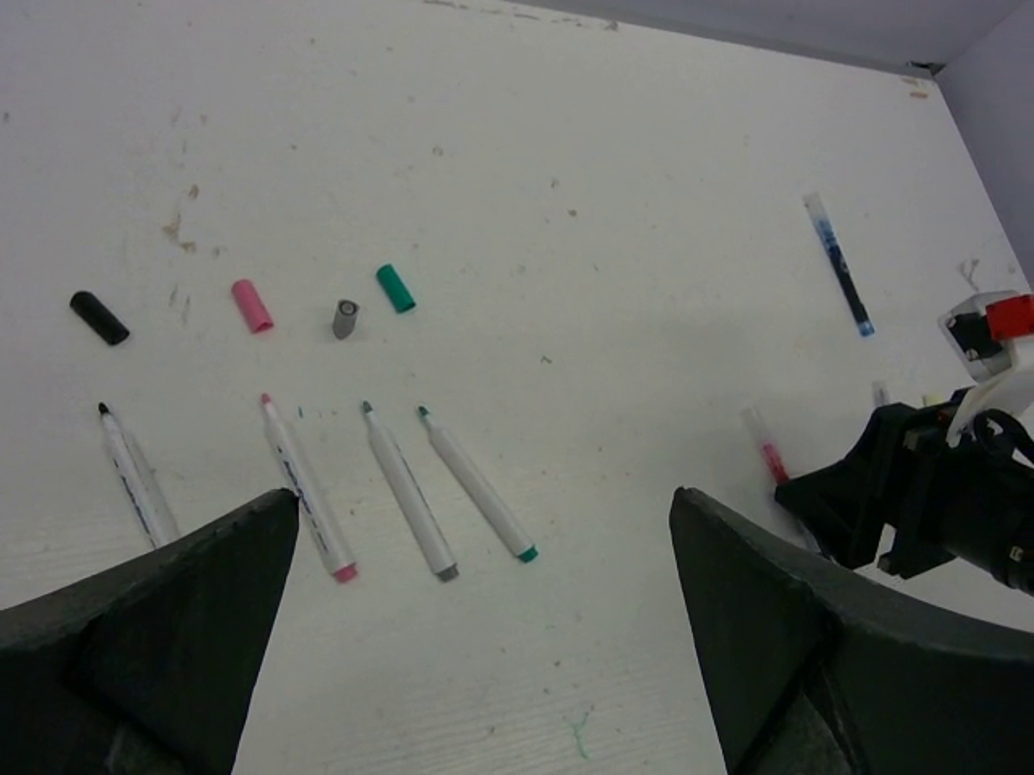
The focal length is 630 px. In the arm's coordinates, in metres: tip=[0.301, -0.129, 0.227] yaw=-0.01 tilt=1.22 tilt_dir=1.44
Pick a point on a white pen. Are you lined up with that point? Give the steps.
White pen: at (414, 507)
Where the gripper would land, going straight down: (377, 571)
Gap right in the picture ≈ 0.017 m
Gap up in the picture ≈ 0.035 m
Picture right, in the arm's axes = (cos(yaw), sin(yaw)) = (cos(-0.01), sin(-0.01)) = (1.000, -0.010)
Picture up, in the arm's axes = (-sin(yaw), cos(yaw)) = (0.010, 1.000)
Move = gap right × picture right + gap up × picture up = 0.017 × (1.000, -0.010) + 0.035 × (0.010, 1.000) = (0.017, 0.035) m
New position = tip + move = (0.301, -0.129) + (0.017, 0.035) = (0.318, -0.094) m
Distance to move = √(0.017² + 0.035²) = 0.039 m
Lined up (within 0.02 m)? 0.039 ≥ 0.02, so no
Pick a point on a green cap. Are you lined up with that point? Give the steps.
Green cap: at (390, 278)
Where the gripper would land, going straight down: (377, 571)
Gap right in the picture ≈ -0.008 m, ignoring height (the point only appears right of the landing spot because of the viewpoint)
Gap up in the picture ≈ 0.178 m
Picture right, in the arm's axes = (cos(yaw), sin(yaw)) = (cos(-0.01), sin(-0.01)) = (1.000, -0.010)
Picture up, in the arm's axes = (-sin(yaw), cos(yaw)) = (0.010, 1.000)
Move = gap right × picture right + gap up × picture up = -0.008 × (1.000, -0.010) + 0.178 × (0.010, 1.000) = (-0.006, 0.178) m
New position = tip + move = (0.301, -0.129) + (-0.006, 0.178) = (0.295, 0.049) m
Distance to move = √((-0.006)² + 0.178²) = 0.178 m
Lined up (within 0.02 m)? 0.178 ≥ 0.02, so no
